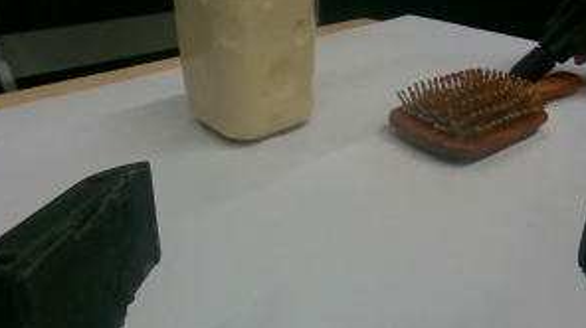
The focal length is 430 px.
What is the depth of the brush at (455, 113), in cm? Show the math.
Actual size: about 12.6 cm
Edges: (390, 113), (547, 113)
Size in pixels = 547 - 390 = 157 px
Depth = focal length * actual size / size in pixels = 430 * 12.6 / 157 = 34.5 cm
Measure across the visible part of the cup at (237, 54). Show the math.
Actual size: about 9.7 cm
Edges: (181, 54), (313, 54)
Size in pixels = 313 - 181 = 132 px
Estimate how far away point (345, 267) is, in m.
0.22
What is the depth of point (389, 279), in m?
0.21
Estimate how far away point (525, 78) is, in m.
0.43
